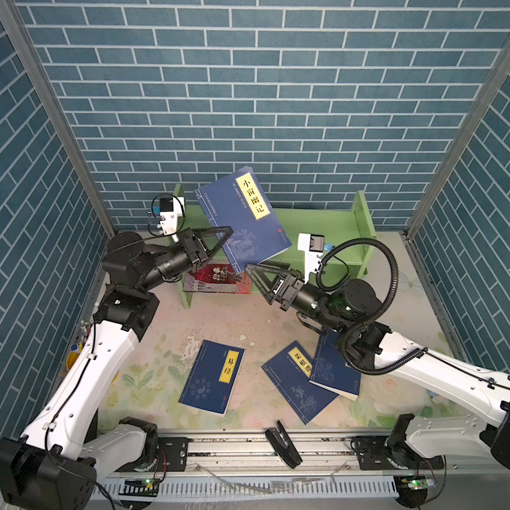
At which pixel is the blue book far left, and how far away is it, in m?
(212, 377), 0.866 m
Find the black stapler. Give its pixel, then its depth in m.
(280, 441), 0.760 m
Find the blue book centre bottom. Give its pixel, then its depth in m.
(290, 370), 0.886 m
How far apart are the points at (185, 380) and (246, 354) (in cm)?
18.4
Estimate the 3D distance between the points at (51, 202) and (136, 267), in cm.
59.7
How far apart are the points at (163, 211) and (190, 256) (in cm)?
11.3
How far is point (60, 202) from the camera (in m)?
0.949
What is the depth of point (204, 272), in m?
0.951
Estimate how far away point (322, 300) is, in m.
0.567
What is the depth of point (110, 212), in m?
1.213
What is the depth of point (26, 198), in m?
0.806
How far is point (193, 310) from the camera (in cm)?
101.0
